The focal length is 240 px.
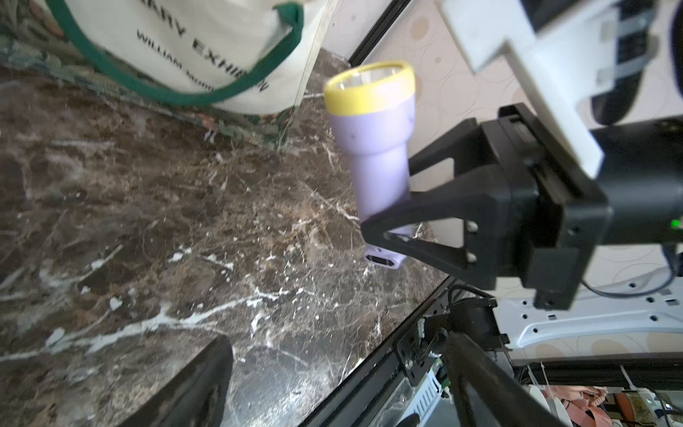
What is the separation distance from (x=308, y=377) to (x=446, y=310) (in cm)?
37.5

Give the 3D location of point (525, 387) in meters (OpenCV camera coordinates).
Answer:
(0.464, 0.402, 0.589)

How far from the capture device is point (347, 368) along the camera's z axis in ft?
1.128

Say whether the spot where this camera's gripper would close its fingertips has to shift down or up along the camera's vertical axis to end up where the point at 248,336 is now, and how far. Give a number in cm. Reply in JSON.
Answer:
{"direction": "down", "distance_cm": 8.5}

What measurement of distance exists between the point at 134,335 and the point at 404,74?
0.975ft

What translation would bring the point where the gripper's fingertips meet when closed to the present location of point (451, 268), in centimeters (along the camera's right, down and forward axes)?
(6.5, -2.1, 4.2)

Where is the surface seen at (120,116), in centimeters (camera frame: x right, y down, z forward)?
(-26.6, -11.1, 29.2)

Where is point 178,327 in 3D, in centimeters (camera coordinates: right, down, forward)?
(-16.3, 11.0, 24.4)

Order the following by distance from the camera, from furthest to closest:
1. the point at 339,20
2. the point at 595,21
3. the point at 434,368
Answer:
the point at 339,20, the point at 434,368, the point at 595,21

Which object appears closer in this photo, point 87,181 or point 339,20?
point 87,181

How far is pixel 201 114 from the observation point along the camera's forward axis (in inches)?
14.02

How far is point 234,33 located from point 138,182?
19.6 centimetres

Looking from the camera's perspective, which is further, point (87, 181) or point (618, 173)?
point (87, 181)

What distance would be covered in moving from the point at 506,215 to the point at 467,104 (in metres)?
0.677

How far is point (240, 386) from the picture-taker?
0.257m

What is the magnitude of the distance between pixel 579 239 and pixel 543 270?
0.76 inches

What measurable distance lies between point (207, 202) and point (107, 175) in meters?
0.100

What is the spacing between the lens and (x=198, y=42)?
0.205 m

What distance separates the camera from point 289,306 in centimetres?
32.7

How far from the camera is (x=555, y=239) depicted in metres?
0.093

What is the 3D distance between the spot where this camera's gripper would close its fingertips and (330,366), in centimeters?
27.7

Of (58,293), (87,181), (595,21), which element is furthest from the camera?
(87,181)

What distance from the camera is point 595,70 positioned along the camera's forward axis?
0.090 meters

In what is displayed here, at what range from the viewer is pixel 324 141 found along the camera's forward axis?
1.743ft

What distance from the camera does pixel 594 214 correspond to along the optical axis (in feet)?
0.274

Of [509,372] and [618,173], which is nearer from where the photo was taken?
[618,173]

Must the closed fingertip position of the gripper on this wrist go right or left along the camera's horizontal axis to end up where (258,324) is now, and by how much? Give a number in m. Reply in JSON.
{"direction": "left", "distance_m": 0.098}
